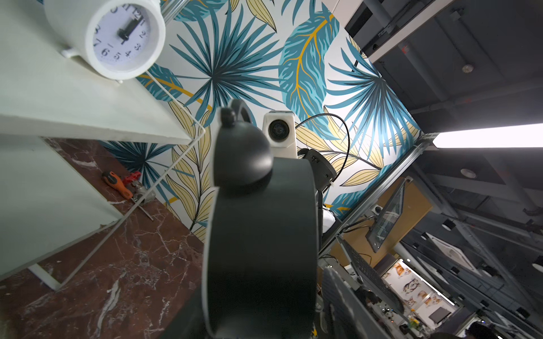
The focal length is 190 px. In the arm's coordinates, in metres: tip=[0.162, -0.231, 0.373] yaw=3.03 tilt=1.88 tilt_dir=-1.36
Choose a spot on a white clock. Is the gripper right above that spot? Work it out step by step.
White clock: at (114, 32)
Where the gripper would land: below the image
Error right in the image ≈ -0.234 m
Error up in the image ≈ 0.099 m
Image right, in the arm's axes = (cos(yaw), sin(yaw)) = (cos(3.03), sin(3.03)) = (-0.994, 0.111)
Image up, in the arm's axes = (-sin(yaw), cos(yaw)) = (-0.111, -0.994)
Move = error right * image right + error up * image up = -0.234 * (-0.994, 0.111) + 0.099 * (-0.111, -0.994) = (0.222, -0.124) m
Target = tip + move = (0.162, -0.231) + (0.222, -0.124) = (0.384, -0.355) m
Length of the move = sqrt(0.222^2 + (-0.124)^2) = 0.254 m
Lined up (within 0.02 m)? 0.254 >= 0.02, so no
